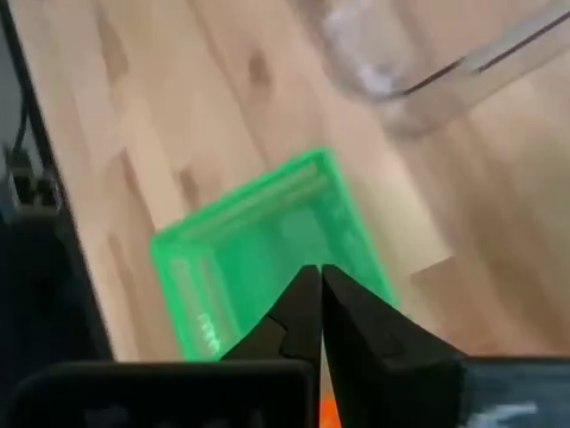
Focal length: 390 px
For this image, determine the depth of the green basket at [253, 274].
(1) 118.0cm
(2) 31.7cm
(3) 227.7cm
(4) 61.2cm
2
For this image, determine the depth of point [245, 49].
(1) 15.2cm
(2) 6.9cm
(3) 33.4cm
3
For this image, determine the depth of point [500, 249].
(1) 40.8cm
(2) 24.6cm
2
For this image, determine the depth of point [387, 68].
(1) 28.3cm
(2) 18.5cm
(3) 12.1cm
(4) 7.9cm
1
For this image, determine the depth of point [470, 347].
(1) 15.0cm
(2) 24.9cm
2
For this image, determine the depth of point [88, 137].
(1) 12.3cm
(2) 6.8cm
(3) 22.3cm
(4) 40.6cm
4
